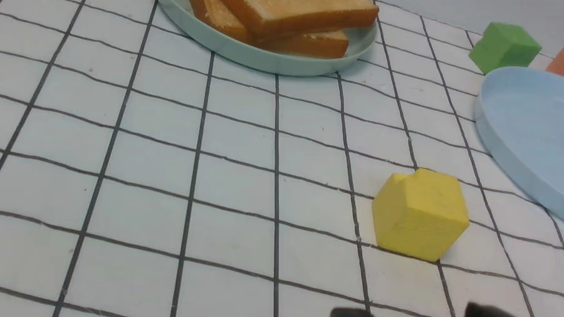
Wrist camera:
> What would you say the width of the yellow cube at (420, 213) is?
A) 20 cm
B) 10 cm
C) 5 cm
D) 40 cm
C) 5 cm
